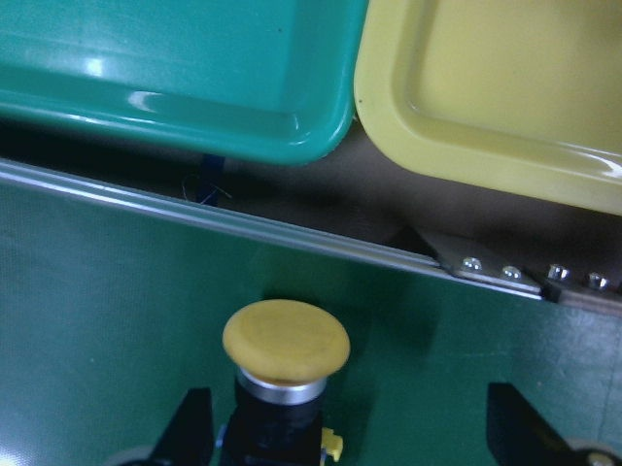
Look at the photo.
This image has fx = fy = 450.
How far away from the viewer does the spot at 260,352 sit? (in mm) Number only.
133
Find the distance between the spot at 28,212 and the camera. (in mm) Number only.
150
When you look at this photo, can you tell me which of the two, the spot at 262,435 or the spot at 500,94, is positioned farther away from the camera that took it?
spot at 500,94
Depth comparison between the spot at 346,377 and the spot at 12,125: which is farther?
spot at 12,125
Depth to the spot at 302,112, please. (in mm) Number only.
200
